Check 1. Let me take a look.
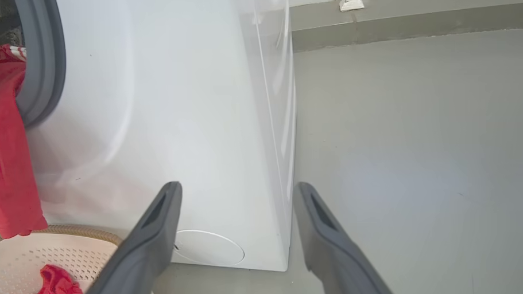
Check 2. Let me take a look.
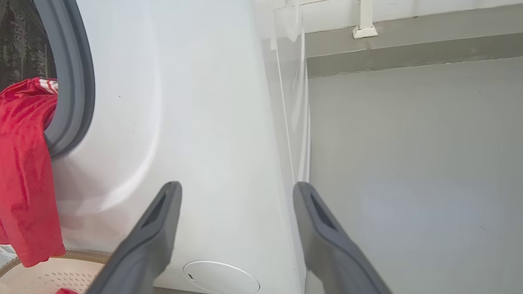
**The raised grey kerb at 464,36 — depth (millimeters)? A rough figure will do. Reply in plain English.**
From where the picture was taken, the raised grey kerb at 464,36 is about 806 mm away.

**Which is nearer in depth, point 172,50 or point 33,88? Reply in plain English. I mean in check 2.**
Between point 172,50 and point 33,88, the lens is nearest to point 172,50.

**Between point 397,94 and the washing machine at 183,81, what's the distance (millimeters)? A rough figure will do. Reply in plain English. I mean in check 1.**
In the real scene, point 397,94 and the washing machine at 183,81 are separated by 613 mm, point to point.

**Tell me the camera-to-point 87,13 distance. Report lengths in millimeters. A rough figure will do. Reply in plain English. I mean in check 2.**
Seen from the camera, point 87,13 lies at a depth of 178 mm.

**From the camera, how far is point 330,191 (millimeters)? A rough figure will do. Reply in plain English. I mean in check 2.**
Seen from the camera, point 330,191 lies at a depth of 566 mm.

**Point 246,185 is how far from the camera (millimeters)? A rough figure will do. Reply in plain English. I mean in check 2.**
From the lens, point 246,185 is about 235 mm away.

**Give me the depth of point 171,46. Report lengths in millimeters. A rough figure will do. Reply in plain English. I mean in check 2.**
The distance from the camera to point 171,46 is 166 mm.

